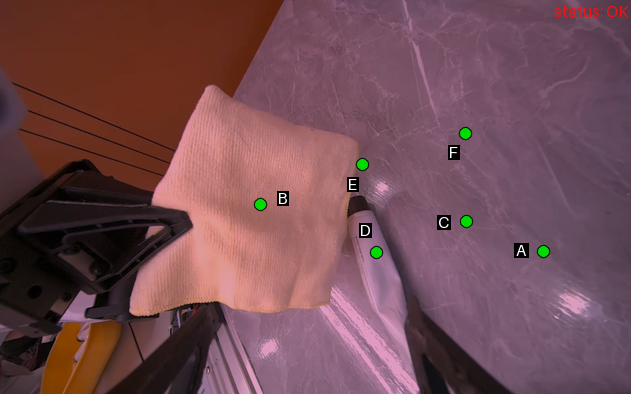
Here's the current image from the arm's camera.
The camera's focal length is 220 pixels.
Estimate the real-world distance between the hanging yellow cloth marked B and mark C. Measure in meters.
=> 0.19 metres
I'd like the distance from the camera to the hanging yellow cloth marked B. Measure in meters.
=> 0.17 metres
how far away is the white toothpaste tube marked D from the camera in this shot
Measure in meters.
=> 0.24 metres
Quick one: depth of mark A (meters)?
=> 0.18 metres
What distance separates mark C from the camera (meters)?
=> 0.21 metres
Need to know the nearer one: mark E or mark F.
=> Mark F
